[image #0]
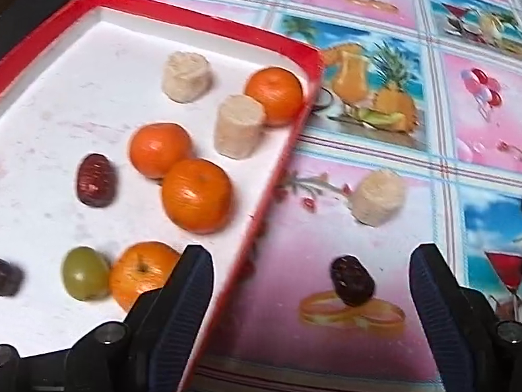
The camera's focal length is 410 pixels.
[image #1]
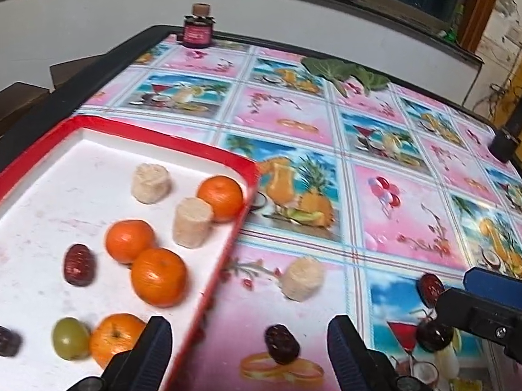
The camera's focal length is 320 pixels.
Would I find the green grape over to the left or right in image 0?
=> left
